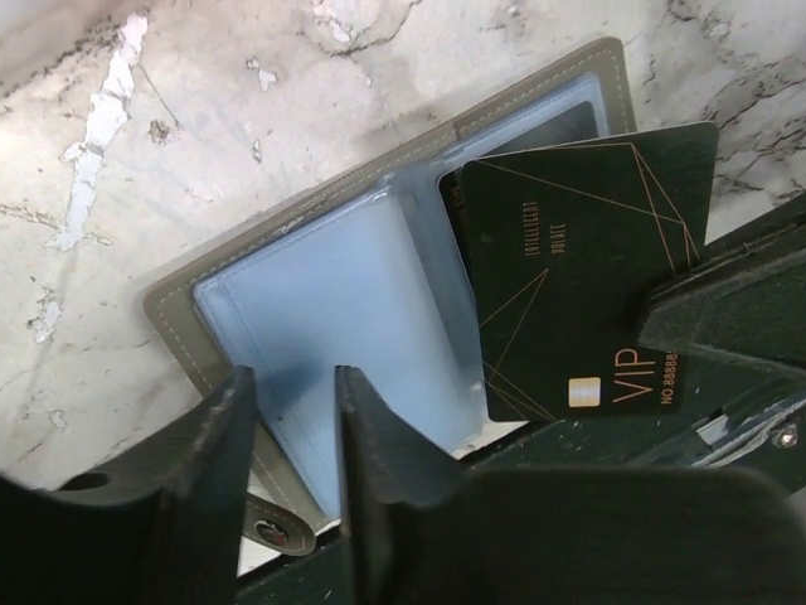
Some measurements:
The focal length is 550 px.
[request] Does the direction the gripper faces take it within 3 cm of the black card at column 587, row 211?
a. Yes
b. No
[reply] b
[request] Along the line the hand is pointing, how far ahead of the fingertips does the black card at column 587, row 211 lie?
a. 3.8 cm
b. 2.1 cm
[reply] b
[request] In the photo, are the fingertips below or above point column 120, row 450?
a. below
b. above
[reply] b
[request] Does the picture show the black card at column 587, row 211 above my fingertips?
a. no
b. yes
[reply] b
